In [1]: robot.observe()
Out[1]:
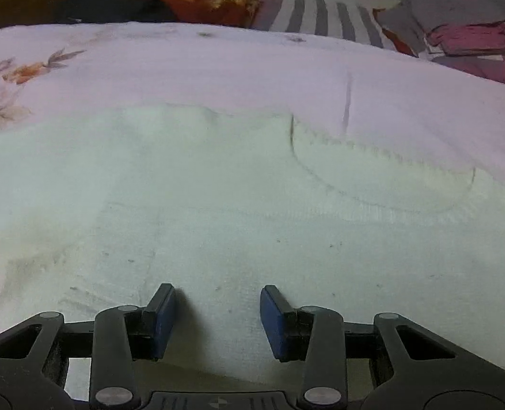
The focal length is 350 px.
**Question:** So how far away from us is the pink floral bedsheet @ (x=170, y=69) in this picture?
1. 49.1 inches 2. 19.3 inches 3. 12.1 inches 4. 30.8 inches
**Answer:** 3. 12.1 inches

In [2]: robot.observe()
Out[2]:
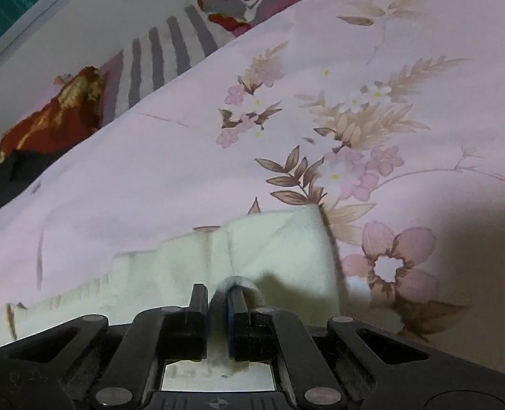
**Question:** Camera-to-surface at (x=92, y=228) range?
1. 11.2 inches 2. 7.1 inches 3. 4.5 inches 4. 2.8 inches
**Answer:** 1. 11.2 inches

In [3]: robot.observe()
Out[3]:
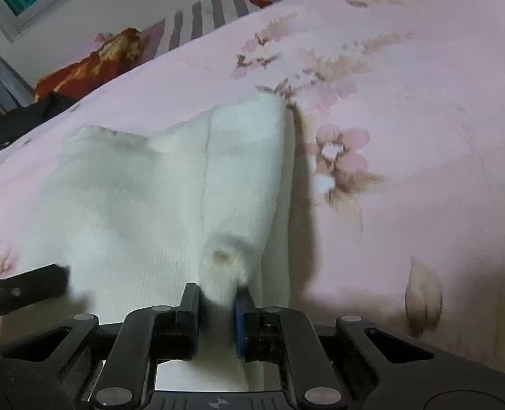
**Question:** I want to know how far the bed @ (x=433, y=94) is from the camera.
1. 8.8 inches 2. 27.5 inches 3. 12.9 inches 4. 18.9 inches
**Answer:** 1. 8.8 inches

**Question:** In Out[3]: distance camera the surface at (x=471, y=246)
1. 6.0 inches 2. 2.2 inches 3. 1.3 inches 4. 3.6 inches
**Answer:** 1. 6.0 inches

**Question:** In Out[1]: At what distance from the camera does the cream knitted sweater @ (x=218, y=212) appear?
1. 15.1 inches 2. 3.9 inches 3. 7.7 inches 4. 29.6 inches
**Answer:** 3. 7.7 inches

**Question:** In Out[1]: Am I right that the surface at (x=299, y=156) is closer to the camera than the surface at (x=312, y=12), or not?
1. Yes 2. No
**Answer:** 1. Yes

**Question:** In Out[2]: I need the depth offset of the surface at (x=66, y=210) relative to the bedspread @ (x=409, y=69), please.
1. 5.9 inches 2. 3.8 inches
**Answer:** 2. 3.8 inches

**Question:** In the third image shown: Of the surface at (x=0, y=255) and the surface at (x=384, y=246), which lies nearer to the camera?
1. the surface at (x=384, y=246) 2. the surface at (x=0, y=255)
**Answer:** 1. the surface at (x=384, y=246)

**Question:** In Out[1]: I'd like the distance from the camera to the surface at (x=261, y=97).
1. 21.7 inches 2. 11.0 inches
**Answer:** 2. 11.0 inches

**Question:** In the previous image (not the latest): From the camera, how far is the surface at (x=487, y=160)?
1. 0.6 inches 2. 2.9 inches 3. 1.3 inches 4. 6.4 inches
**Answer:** 4. 6.4 inches

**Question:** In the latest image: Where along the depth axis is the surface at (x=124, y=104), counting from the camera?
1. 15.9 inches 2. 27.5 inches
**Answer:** 1. 15.9 inches

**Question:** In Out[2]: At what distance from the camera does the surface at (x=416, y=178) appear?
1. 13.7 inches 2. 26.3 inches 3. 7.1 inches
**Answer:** 3. 7.1 inches

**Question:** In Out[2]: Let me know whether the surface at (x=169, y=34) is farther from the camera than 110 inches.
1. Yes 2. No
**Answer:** 2. No

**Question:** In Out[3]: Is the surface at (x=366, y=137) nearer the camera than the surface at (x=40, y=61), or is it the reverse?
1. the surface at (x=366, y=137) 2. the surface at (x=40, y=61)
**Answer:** 1. the surface at (x=366, y=137)

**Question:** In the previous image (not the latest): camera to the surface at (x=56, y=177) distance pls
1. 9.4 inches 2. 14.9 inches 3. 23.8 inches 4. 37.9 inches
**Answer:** 2. 14.9 inches

